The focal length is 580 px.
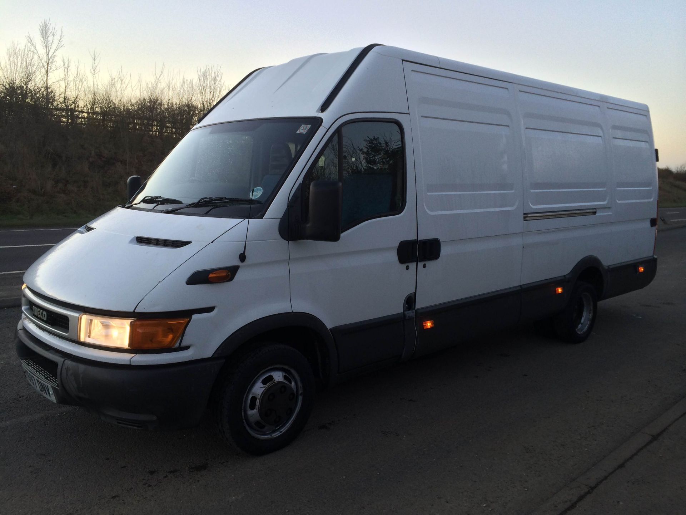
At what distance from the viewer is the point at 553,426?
14.3ft

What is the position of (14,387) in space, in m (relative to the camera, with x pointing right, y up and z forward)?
(-2.68, -1.06, 4.71)

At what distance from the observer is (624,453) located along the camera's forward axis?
12.8 ft

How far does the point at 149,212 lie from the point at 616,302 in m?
7.49

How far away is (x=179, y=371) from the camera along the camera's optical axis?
3.27m

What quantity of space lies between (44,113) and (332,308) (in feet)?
80.9

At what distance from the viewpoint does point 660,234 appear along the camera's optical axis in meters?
20.1

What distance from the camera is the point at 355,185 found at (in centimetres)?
414

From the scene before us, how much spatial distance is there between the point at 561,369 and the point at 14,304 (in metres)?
6.43

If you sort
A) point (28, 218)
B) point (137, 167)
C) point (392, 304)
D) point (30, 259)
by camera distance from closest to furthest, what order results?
point (392, 304) → point (30, 259) → point (28, 218) → point (137, 167)

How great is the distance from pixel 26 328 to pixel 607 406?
446 centimetres

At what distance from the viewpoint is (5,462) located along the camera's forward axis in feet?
11.8

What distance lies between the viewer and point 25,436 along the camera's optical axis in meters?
3.93

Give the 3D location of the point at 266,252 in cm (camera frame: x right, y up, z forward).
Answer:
(-47, 3, 357)

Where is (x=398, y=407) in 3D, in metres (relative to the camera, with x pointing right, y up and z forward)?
(0.45, -1.21, 4.67)

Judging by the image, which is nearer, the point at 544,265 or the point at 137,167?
the point at 544,265

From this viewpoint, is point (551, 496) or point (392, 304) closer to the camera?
point (551, 496)

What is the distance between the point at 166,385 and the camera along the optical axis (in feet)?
10.6

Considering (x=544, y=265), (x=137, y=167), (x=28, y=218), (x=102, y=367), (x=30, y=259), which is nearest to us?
(x=102, y=367)

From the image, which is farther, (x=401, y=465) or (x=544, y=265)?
(x=544, y=265)

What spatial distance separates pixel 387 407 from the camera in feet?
15.3

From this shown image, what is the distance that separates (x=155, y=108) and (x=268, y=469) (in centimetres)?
2632

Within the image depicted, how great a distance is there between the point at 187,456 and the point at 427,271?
2.24m
